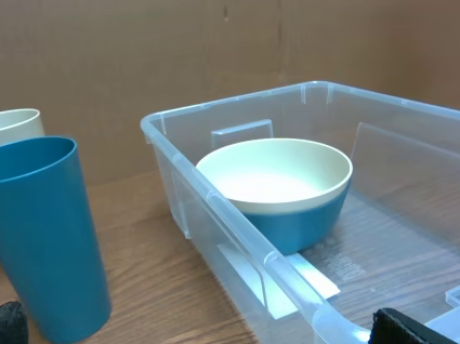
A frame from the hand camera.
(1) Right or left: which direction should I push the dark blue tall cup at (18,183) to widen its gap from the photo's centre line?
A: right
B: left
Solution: B: left
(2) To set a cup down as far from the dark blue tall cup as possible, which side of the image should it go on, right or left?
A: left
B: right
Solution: B: right
